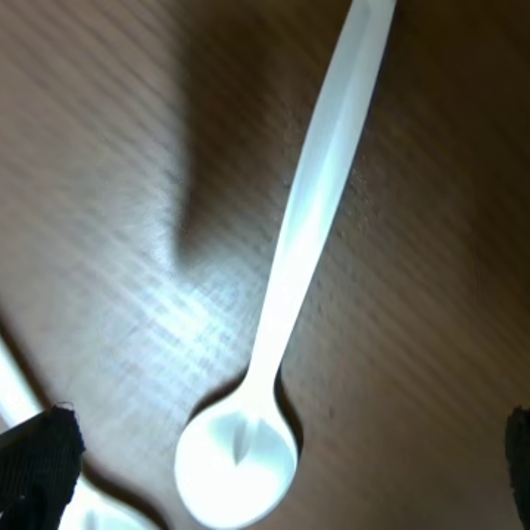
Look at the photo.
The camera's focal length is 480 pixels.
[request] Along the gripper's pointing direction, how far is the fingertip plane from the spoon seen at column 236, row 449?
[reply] roughly 4 centimeters
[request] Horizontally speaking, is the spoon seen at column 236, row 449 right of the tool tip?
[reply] no
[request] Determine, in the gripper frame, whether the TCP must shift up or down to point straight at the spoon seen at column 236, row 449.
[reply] down
